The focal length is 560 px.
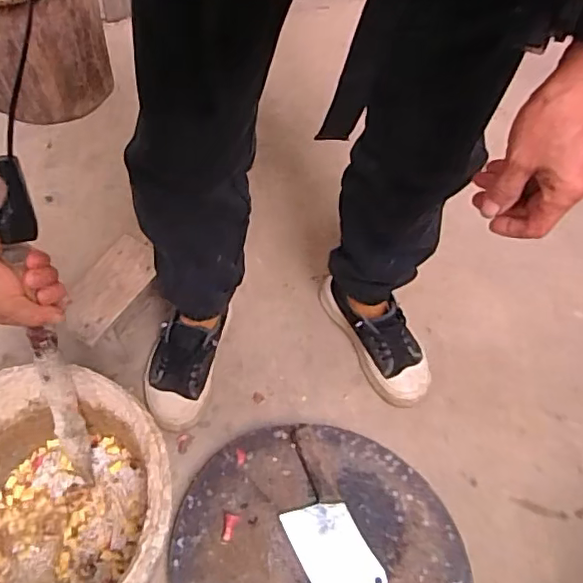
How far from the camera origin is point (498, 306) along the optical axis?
1.015 meters

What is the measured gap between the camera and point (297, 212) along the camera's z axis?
1.070 meters

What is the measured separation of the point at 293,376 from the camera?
0.885 meters

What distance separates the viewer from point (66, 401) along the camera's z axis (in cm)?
56.8

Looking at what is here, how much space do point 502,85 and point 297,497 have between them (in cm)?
53.0

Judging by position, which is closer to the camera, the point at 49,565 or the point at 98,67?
the point at 49,565

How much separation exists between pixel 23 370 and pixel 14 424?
87 millimetres

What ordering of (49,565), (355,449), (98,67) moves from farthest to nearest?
(98,67) > (355,449) > (49,565)

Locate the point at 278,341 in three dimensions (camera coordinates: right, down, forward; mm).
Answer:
(-28, 80, 915)

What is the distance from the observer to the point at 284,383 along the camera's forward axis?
87.5cm

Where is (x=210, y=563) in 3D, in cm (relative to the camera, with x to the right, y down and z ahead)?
(-10.4, 33.3, 68.9)

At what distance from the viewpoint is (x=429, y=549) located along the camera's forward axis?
0.732 metres

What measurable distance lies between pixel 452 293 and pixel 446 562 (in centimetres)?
44.5

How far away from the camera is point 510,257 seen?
3.535 ft

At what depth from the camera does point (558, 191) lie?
40.6cm

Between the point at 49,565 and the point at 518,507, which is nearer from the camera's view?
the point at 49,565

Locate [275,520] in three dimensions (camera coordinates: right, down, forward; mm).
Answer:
(-26, 291, 726)

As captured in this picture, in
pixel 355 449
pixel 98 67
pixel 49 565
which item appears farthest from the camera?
pixel 98 67

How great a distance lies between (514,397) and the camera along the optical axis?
2.972 feet

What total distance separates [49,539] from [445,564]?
0.485 m

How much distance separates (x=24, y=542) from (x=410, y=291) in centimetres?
68.9

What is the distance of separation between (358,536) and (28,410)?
0.430 metres
